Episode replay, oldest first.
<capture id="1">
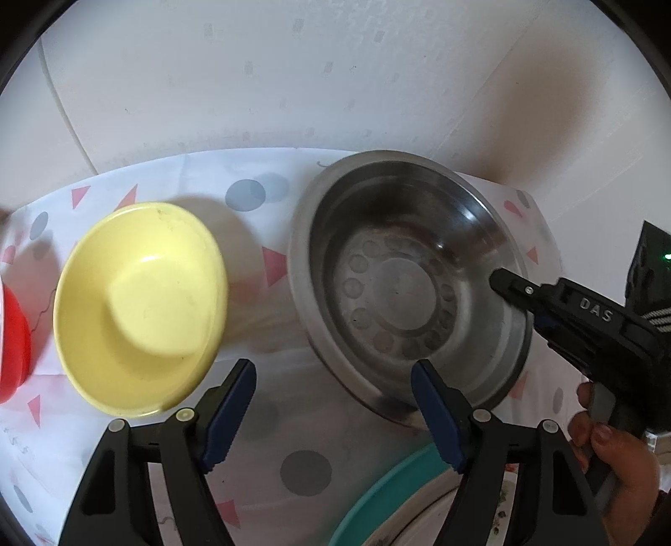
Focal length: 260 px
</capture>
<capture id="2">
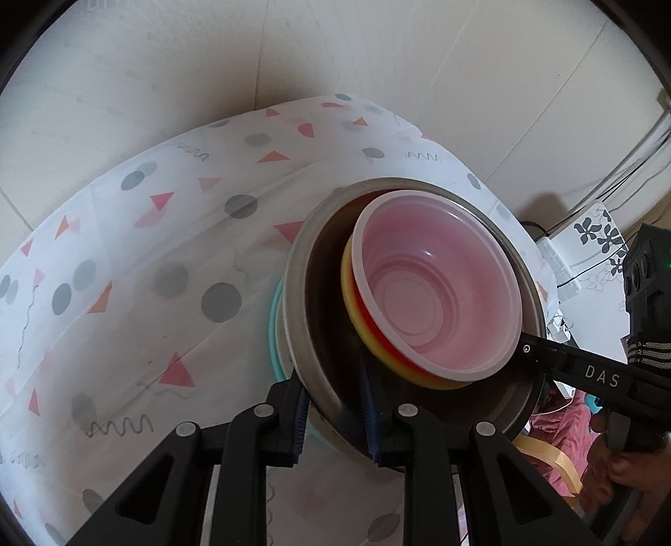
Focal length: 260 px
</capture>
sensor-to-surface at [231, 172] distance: 24 cm
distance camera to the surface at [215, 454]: 6 cm
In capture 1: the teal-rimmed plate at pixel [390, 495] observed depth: 12 cm
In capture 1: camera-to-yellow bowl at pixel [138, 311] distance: 14 cm
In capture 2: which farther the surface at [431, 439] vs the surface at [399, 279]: The surface at [399, 279]
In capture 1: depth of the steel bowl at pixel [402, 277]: 20 cm
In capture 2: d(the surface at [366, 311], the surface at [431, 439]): 6 cm
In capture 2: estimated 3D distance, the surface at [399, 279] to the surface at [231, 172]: 20 cm
